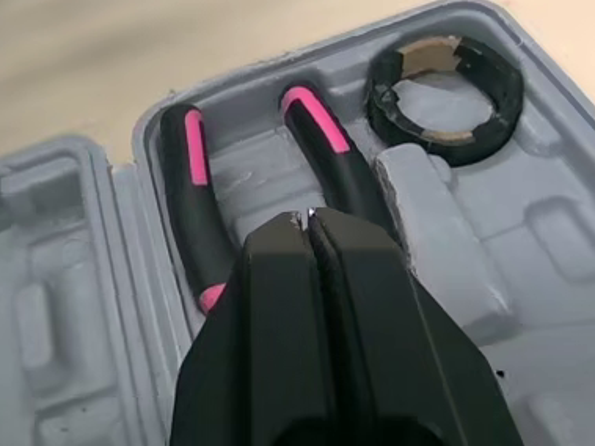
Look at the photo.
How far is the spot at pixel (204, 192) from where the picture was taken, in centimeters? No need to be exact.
17 centimeters
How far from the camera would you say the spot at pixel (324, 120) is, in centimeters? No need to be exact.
18 centimeters
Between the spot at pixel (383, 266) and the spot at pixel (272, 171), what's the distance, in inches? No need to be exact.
5 inches
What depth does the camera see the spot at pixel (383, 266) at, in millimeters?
75 millimeters
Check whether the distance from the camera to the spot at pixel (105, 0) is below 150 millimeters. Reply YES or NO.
NO
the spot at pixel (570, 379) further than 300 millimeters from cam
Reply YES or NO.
NO
